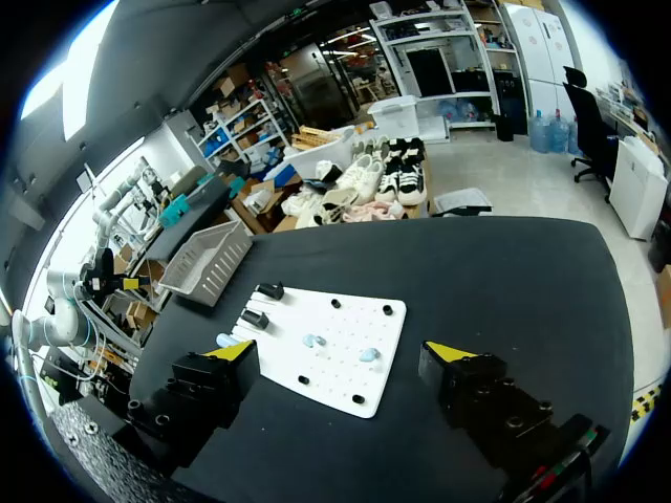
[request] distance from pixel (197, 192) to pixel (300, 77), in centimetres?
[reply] 314.2 centimetres.
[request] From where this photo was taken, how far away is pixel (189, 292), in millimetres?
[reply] 413 millimetres.
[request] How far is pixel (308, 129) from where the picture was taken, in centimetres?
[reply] 124.4 centimetres.
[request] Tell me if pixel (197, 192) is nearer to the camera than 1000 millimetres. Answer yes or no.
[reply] No.
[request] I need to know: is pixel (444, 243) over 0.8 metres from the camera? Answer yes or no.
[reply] No.
